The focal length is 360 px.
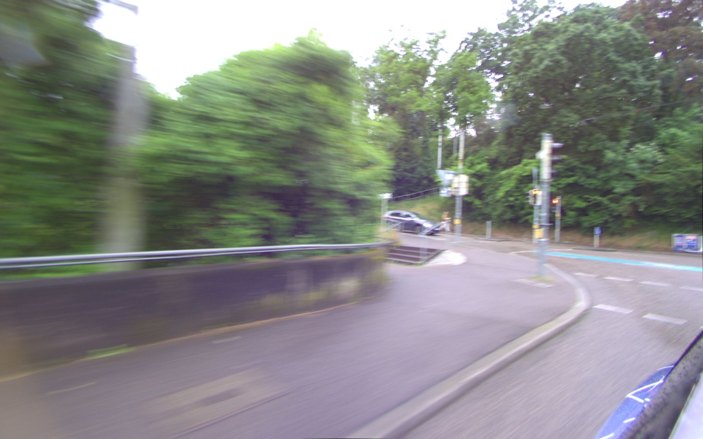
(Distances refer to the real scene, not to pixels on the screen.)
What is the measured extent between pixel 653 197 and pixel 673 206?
269 cm

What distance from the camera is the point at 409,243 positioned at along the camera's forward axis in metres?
15.2

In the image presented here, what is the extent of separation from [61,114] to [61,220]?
1.44 metres

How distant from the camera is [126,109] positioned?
13.6 feet

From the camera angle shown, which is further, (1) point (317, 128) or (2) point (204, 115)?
(1) point (317, 128)

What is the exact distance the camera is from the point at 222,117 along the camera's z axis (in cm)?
443

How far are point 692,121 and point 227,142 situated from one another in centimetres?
3351

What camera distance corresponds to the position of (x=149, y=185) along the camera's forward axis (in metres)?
4.79

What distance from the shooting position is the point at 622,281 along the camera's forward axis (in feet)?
27.2

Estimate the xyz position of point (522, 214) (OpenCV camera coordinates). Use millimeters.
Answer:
(14387, -29, 29805)

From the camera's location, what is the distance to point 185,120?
167 inches

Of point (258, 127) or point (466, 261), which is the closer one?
point (258, 127)

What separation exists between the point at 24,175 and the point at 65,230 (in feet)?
4.89

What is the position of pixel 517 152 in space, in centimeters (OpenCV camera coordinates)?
(1415, -499, 3012)

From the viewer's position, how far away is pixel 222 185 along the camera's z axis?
16.8ft

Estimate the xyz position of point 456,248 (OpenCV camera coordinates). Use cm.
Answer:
(396, 115, 1310)

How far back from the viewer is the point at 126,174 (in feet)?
13.5

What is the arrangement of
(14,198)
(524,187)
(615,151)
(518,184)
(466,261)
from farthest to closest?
(524,187) > (518,184) > (615,151) > (466,261) > (14,198)

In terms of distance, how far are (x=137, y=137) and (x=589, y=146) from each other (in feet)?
97.4

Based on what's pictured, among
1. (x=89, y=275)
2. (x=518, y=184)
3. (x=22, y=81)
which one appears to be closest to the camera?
(x=89, y=275)

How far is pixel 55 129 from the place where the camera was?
406 centimetres

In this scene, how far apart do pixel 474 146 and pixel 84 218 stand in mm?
32398

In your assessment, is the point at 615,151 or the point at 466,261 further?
the point at 615,151
